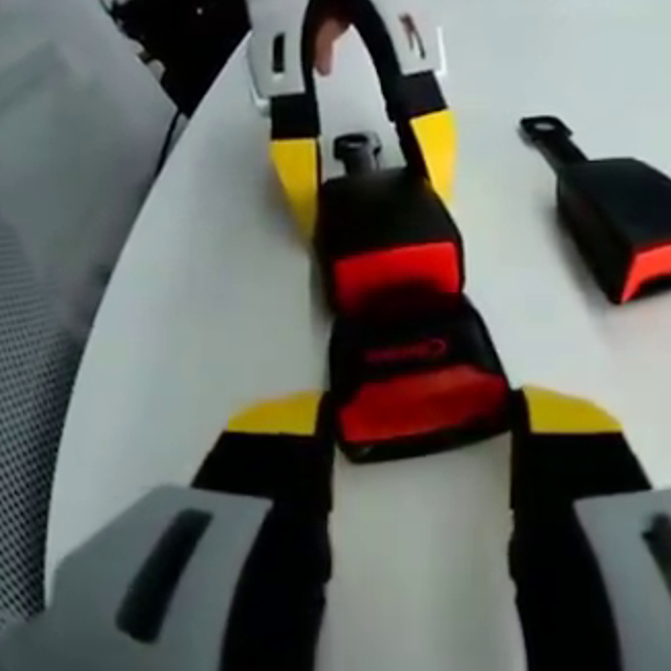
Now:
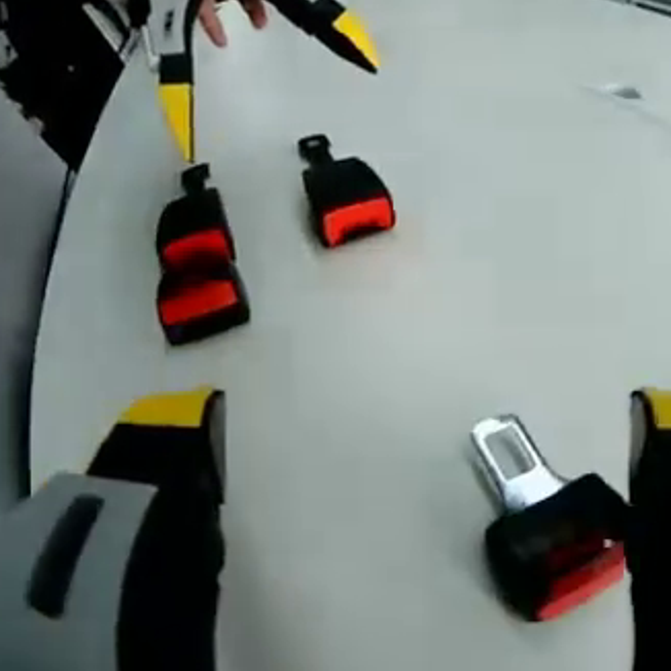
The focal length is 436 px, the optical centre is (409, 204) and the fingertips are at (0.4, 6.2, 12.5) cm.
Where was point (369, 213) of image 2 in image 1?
out of view
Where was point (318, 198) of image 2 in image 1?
[618, 223]
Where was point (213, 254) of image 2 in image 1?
[440, 286]
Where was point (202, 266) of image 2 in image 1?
[421, 305]
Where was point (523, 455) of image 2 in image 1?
out of view
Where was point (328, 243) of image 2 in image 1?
[619, 295]
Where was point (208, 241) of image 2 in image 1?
[430, 262]
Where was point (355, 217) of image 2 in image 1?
out of view
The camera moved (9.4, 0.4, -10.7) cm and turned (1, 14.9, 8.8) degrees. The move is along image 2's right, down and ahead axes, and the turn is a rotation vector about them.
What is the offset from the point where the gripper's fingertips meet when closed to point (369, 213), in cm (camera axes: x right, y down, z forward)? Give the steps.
In image 1: out of view, so can't triangulate
Depth by eye ≈ 26.8 cm
Right of the camera = (x - centre x) · depth / focal length = (369 - 409) · 26.8 / 436 = -2.5 cm
Down from the camera = (y - centre y) · depth / focal length = (213 - 204) · 26.8 / 436 = 0.6 cm
Offset = (right, down, depth) - fingertips = (-2.5, 0.6, 26.8) - (0.4, 6.2, 12.5) = (-2.9, -5.6, 14.3) cm
Would the fingertips close on that exact spot? no
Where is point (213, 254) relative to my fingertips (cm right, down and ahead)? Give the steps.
In image 1: (440, 286)
Lens distortion: too large to triangulate
Depth by eye ≈ 24.5 cm
Right of the camera ≈ -11.9 cm
Down from the camera ≈ 3.1 cm
Offset = (right, down, depth) - fingertips = (-11.9, 3.1, 24.5) - (0.4, 6.2, 12.5) = (-12.3, -3.1, 12.0) cm
Would the fingertips close on that exact spot? no
